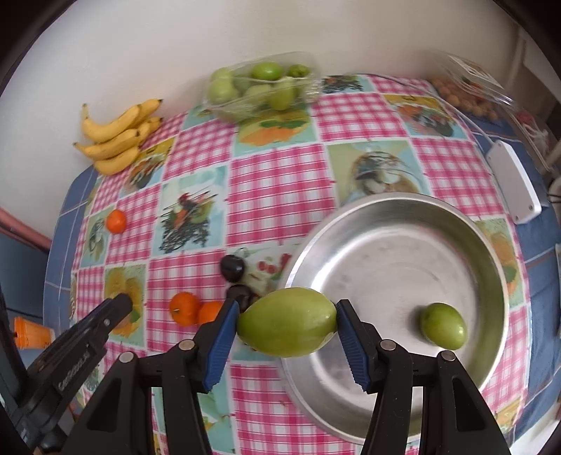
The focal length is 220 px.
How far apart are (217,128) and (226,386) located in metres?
0.370

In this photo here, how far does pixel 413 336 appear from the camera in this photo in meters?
0.164

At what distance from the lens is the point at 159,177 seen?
29.6 cm

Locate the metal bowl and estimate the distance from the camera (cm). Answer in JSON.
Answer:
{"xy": [392, 213], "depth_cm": 18.6}

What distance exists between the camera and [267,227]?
0.751 feet

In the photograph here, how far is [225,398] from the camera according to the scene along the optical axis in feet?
0.585

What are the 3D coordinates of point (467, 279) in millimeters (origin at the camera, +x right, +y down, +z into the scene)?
(190, 34, 162)

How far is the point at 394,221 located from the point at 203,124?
347mm

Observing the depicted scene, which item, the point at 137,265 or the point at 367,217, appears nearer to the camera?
the point at 367,217

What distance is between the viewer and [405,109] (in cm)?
24.7

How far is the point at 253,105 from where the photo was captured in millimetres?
259

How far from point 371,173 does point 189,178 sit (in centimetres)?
24.4

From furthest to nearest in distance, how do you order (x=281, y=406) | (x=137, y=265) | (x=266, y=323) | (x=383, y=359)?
1. (x=137, y=265)
2. (x=281, y=406)
3. (x=266, y=323)
4. (x=383, y=359)

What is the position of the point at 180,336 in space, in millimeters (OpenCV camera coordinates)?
(-119, 103, 209)

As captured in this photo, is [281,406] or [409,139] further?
[409,139]

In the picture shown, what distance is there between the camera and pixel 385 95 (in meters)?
0.268

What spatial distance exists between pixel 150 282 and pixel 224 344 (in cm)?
21.5

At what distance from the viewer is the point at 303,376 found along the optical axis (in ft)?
0.522

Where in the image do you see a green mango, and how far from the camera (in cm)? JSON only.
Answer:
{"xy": [287, 327], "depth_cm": 9.9}
